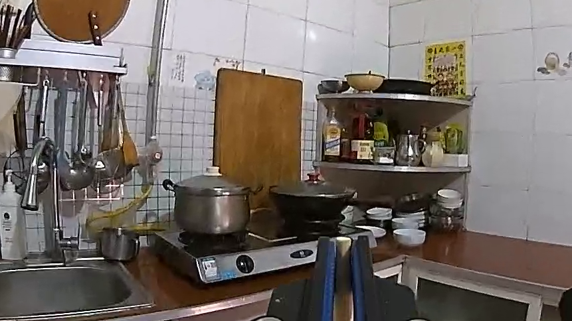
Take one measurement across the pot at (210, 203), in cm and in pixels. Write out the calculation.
Actual size ≈ 19.0 cm
Edges: (204, 174), (222, 235)
Apparent size = sqrt((222 - 204)^2 + (235 - 174)^2) = 64 px
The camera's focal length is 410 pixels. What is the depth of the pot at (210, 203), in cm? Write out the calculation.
Depth = focal length * actual size / apparent size = 410 * 19.0 / 64 = 121.7 cm
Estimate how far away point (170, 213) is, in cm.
142.6
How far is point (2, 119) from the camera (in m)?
0.89
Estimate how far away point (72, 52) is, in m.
1.11
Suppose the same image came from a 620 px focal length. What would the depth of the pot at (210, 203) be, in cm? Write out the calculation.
Depth = focal length * actual size / apparent size = 620 * 19.0 / 64 = 184.1 cm
